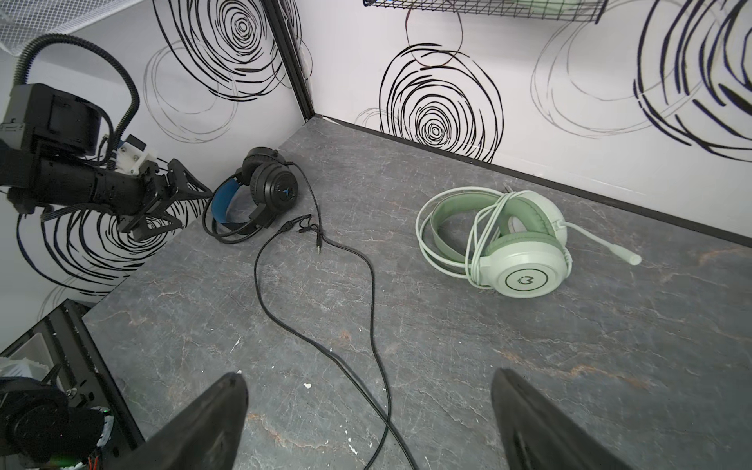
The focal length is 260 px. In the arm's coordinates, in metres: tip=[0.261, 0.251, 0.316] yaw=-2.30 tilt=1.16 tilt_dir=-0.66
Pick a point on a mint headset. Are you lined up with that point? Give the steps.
Mint headset: pixel (515, 258)
Spot straight below the gripper: (404, 439)
Offset right in the image ≈ 0.165 m
Offset up in the image ≈ 0.169 m
Image right, in the arm's axes = (cos(yaw), sin(yaw)) = (cos(-2.30), sin(-2.30)) = (-0.666, -0.746)
Image up, in the arm's axes = (-sin(yaw), cos(yaw)) = (0.746, -0.666)
Move = offset right × image right + offset up × image up = 0.165 × (-0.666, -0.746) + 0.169 × (0.746, -0.666) = (0.016, -0.236) m
Goal = tip + move = (0.261, 0.251) + (0.016, -0.236) = (0.277, 0.015) m
Length of the move = √(0.016² + (-0.236)²) = 0.237 m
Lined up (within 0.02 m)? 0.237 ≥ 0.02, so no
